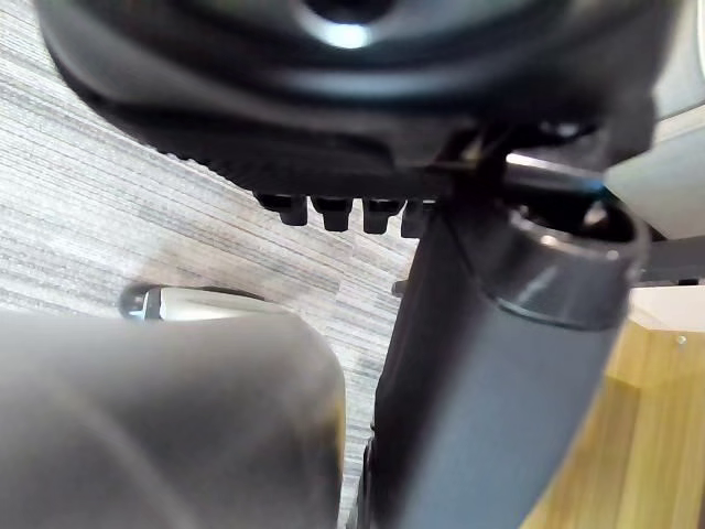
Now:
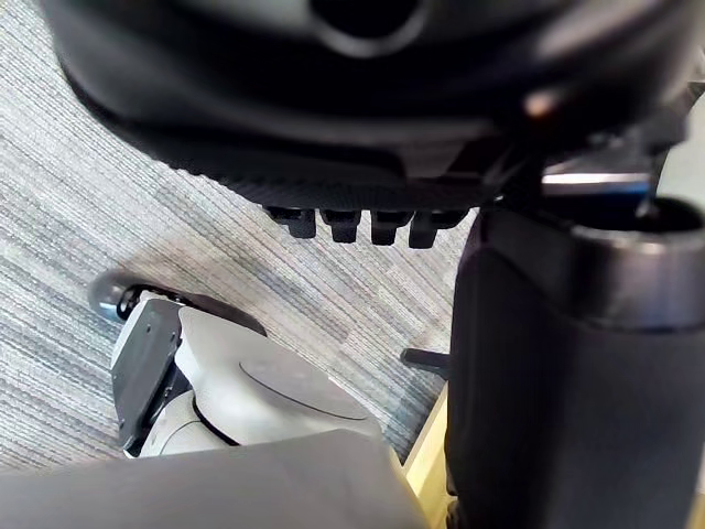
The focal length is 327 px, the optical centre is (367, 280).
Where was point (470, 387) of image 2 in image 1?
moved
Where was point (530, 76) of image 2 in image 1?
on the gripper
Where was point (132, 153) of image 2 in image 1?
[108, 185]
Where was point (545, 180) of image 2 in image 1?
moved
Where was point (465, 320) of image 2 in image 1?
moved
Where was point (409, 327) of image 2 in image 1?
[394, 264]
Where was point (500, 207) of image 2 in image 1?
on the gripper
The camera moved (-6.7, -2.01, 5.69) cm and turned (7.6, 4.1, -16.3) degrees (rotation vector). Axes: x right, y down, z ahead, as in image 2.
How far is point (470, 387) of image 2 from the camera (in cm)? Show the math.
Match in image 1: it moved, so can't triangulate
Depth by eye ~ 7.2 cm
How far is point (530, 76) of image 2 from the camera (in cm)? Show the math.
Match in image 1: it moves with the camera, so can't triangulate
Depth by eye ~ 3.9 cm
